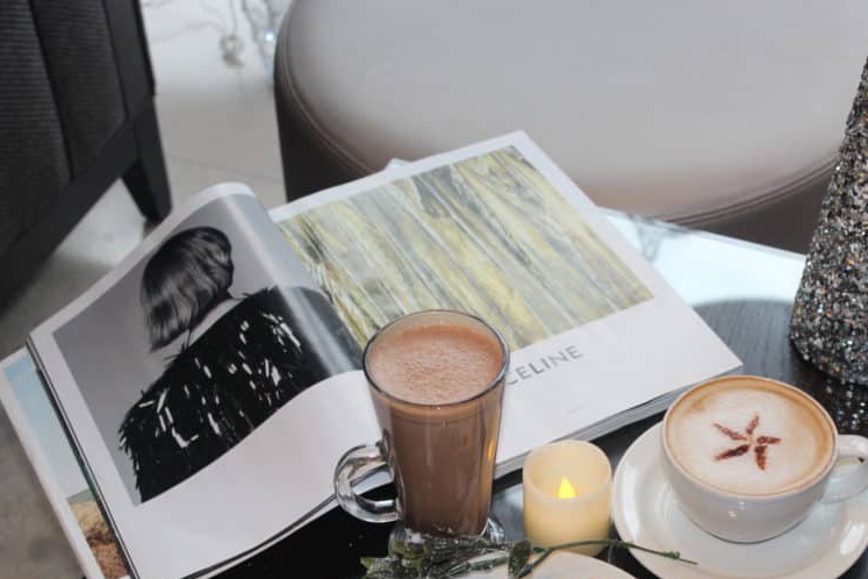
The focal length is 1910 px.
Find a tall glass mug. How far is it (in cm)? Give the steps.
Pixel: (431, 422)
Endpoints: (415, 529), (447, 312)
Size in pixels = sqrt((447 - 415)^2 + (529 - 312)^2) = 219 px
Actual size: about 12.3 cm
Depth = focal length * actual size / size in pixels = 1910 * 12.3 / 219 = 107.3 cm
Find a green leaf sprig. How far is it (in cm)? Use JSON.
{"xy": [444, 577], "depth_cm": 107.6}
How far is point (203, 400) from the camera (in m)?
1.181
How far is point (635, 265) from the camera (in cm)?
131.9
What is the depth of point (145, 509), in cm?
114.5
